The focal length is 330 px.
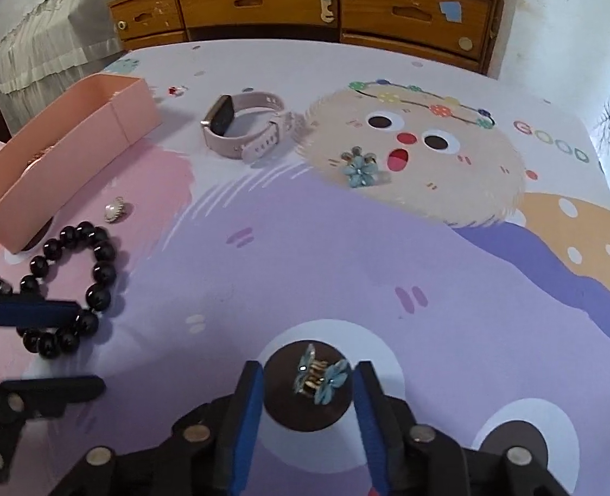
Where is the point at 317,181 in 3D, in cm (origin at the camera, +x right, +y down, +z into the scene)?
(0.7, -4.1, 20.1)

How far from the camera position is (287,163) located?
0.213 meters

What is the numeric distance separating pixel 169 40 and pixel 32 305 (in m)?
1.081

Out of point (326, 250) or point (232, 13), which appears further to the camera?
point (232, 13)

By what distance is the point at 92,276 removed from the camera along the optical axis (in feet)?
0.529

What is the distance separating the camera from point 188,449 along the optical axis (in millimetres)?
64

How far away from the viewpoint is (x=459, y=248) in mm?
166

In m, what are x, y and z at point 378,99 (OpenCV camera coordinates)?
(0.061, -0.128, 0.259)

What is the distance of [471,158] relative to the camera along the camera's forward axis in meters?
0.210

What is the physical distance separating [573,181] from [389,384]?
22.3 cm

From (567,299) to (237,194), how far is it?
205 millimetres

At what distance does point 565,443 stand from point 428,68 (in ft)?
1.133

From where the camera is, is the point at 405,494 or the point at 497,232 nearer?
the point at 405,494

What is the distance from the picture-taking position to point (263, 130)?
20.8 centimetres

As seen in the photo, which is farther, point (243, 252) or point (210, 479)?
point (243, 252)

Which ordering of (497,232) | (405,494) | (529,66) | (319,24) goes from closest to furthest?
1. (405,494)
2. (497,232)
3. (529,66)
4. (319,24)

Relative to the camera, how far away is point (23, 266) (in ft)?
0.608

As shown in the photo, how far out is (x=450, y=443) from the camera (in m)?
0.065

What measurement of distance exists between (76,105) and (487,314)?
1.348ft

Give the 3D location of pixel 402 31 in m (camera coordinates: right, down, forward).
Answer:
(0.217, -0.500, 0.620)

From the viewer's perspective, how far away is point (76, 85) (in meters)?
0.266

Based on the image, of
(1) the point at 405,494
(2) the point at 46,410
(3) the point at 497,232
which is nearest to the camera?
(1) the point at 405,494

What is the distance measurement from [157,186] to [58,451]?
17.9 centimetres
